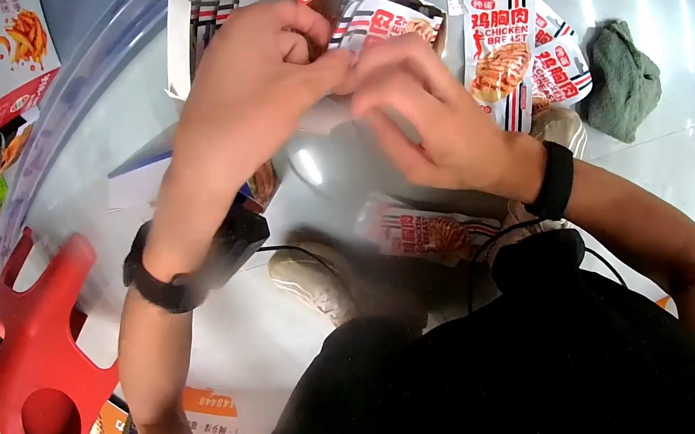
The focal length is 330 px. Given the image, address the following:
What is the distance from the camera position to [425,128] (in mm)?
182

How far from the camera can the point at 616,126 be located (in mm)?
280

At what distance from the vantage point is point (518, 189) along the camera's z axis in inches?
8.68

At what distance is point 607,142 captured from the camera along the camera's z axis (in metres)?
0.339

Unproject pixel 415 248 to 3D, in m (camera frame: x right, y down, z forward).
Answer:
(0.096, 0.045, 0.454)

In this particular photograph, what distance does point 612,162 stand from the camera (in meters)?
0.346

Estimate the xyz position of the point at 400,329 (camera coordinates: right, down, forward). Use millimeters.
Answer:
(75, 166, 452)

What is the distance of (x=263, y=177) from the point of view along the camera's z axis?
0.391m

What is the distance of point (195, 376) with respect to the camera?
890mm

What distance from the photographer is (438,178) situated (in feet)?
0.713

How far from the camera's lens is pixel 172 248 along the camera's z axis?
15.3 cm
